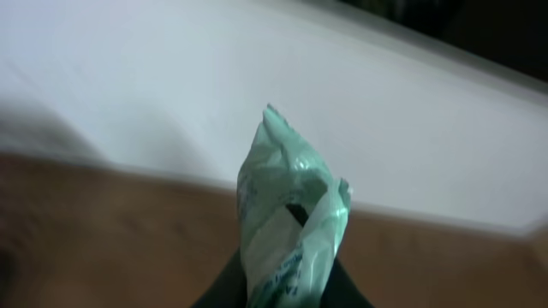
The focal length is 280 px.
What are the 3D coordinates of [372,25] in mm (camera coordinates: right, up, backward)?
(136, 184, -394)

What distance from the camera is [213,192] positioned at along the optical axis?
1.810 ft

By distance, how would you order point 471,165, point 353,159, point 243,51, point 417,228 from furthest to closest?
point 417,228 > point 471,165 > point 353,159 > point 243,51

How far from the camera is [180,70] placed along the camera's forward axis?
1.295 ft

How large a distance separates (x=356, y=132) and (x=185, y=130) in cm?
30.2

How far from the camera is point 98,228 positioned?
0.43m

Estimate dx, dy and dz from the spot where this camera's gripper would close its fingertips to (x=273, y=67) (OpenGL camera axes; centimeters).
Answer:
(-0.3, 16.0, -30.6)

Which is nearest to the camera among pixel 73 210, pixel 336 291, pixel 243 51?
pixel 336 291

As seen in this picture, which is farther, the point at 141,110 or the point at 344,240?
the point at 344,240

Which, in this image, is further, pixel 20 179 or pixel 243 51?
pixel 20 179

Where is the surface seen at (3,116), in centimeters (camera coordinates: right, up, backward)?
(-42.7, 5.9, -43.2)

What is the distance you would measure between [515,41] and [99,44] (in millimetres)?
617

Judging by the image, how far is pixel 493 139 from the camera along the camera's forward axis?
55.0 centimetres

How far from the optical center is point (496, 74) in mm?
461

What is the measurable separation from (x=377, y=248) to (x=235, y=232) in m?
0.31

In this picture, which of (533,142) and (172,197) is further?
(533,142)

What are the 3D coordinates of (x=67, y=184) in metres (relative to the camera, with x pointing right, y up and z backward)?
(-0.350, -0.050, -0.461)

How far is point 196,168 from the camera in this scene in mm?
542

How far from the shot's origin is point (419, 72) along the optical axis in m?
0.43

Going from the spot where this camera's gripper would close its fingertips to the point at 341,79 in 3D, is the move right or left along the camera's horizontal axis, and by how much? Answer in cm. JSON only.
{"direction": "right", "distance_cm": 10.0}

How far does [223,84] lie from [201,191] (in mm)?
230

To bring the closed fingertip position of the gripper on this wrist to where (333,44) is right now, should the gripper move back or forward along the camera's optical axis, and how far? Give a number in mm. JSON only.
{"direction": "forward", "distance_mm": 292}

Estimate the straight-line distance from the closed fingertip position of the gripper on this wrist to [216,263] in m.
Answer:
0.41

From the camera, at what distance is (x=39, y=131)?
0.46 metres

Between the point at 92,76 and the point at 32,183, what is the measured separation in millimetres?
211

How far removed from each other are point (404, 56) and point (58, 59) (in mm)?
485

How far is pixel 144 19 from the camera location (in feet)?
1.13
